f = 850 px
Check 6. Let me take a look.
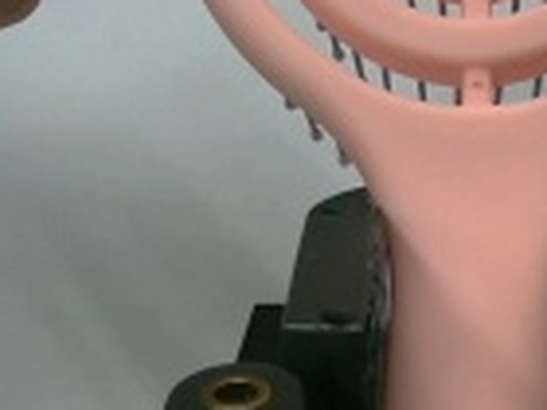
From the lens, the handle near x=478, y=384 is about 8.7cm away.
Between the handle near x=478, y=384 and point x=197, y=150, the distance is 21.2cm.
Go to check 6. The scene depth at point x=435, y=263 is 9.3cm.
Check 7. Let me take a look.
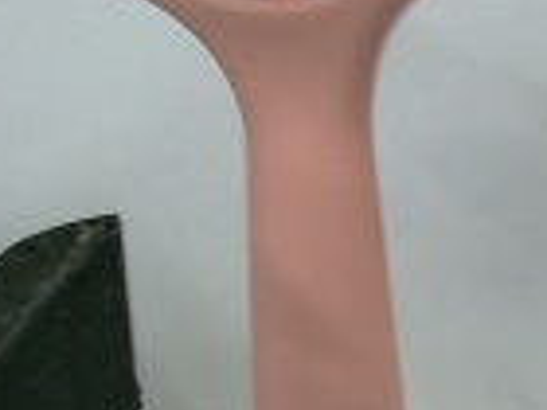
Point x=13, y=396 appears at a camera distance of 7.3cm.
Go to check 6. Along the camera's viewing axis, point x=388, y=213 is 9.7cm out.
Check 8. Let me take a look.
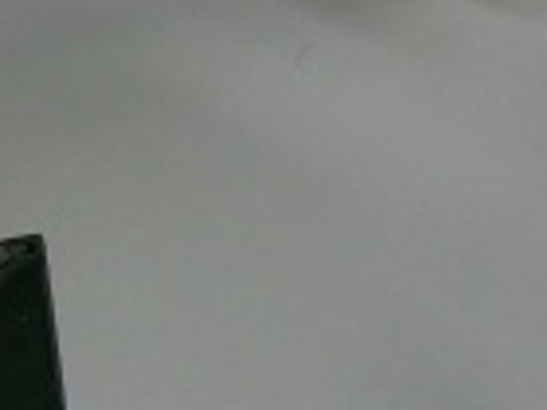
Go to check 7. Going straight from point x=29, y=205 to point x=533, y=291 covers 18.6cm.
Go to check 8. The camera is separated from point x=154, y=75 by 28.9cm.
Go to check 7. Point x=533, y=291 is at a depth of 25.1cm.
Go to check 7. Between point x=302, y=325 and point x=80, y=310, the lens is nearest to point x=80, y=310.
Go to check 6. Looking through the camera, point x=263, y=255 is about 25.7cm away.
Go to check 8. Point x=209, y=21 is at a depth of 30.6cm.
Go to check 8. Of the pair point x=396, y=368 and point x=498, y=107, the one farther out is point x=498, y=107.
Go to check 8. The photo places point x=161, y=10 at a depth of 32.0cm.
